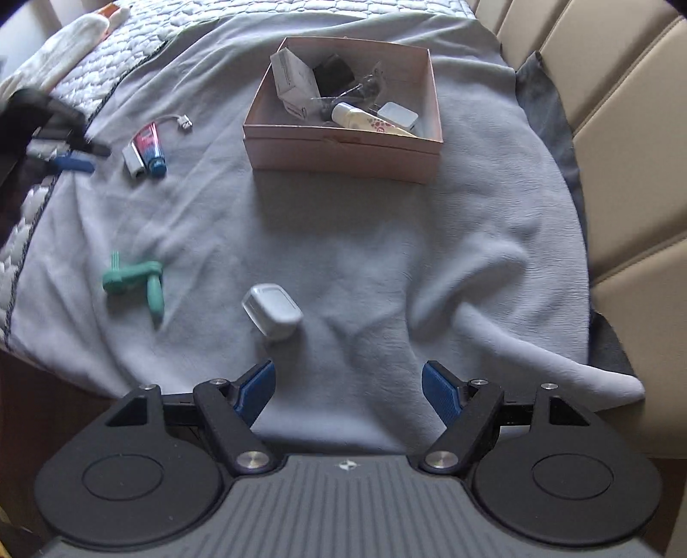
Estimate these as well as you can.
What depth would a depth sensor at the camera report for pixel (513, 394)?
Answer:
0.243 m.
Now find how far pixel (354, 368) is from pixel (500, 348).
Answer:
0.127 m.
Please identify which of pixel (500, 348) and pixel (193, 67) is nearest the camera.
Answer:
Pixel (500, 348).
What's the depth of pixel (532, 328) in this frame?
Answer:
0.271 m.
